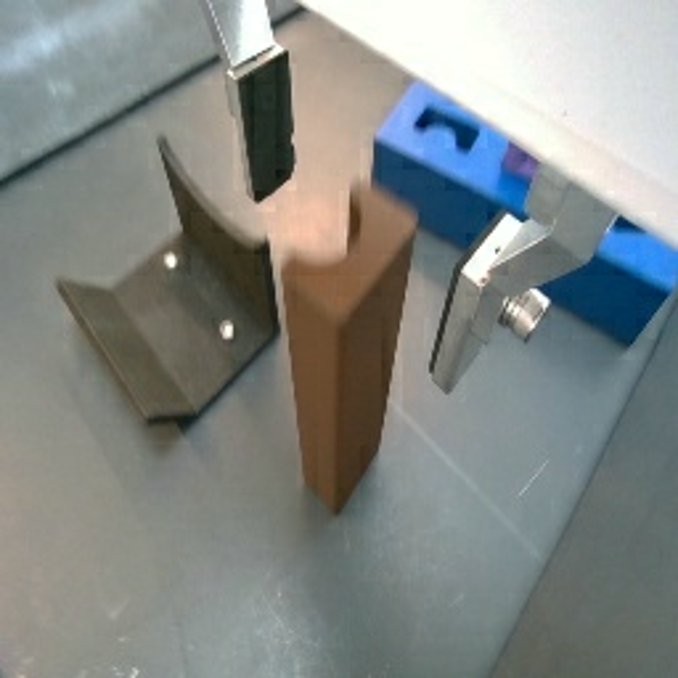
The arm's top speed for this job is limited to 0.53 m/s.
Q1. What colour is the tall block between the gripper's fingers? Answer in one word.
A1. Brown

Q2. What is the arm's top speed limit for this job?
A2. 0.53 m/s

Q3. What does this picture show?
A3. A robot gripper is positioned around a tall brown block on a grey surface, with a dark curved bracket and a blue block with cutouts nearby.

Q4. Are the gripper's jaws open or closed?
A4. The gripper's jaws are open.

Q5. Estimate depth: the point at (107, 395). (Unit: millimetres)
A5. 294 millimeters.

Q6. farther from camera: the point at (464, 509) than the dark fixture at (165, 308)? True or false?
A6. False.

